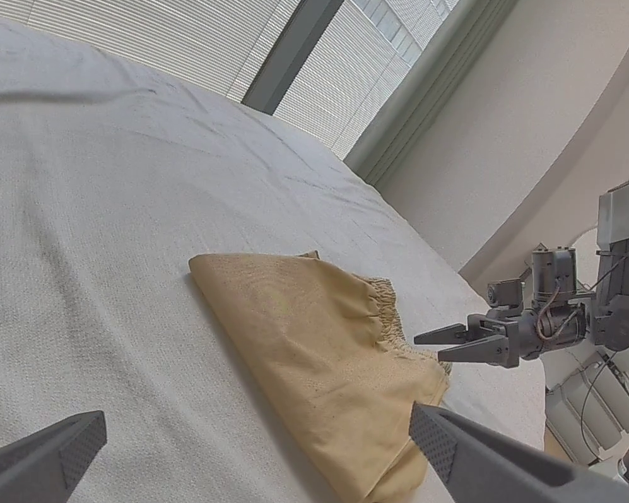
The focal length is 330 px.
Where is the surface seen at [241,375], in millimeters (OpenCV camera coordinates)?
(-56, 101, 251)

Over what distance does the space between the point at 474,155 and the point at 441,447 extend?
216.9 cm

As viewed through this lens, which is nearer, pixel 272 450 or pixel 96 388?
pixel 96 388

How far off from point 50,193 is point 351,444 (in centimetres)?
34.3

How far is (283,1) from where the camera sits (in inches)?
46.89

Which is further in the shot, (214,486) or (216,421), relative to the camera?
(216,421)

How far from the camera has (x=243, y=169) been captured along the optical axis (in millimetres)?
611

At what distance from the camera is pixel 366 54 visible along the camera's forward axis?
1563 mm

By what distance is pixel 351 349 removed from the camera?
35.1 centimetres

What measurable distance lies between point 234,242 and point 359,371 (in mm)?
208

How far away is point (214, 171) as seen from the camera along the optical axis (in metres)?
0.517

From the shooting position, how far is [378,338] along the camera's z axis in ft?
1.264

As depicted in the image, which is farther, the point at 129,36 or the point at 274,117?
the point at 274,117

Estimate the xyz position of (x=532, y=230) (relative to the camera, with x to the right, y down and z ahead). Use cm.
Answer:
(159.3, -14.7, 221.5)

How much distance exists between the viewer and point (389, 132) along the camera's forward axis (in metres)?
1.856

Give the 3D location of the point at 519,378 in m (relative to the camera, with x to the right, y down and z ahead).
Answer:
(0.489, 0.291, 0.692)

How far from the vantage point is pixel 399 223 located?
120.6 centimetres

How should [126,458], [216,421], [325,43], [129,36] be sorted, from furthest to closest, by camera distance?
[325,43], [129,36], [216,421], [126,458]

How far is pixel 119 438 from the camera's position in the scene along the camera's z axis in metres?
0.152

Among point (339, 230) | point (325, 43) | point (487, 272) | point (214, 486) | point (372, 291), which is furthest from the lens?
point (487, 272)

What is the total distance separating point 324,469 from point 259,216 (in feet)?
1.189

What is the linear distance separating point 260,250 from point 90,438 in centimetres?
34.9

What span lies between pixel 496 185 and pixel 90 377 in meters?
2.155
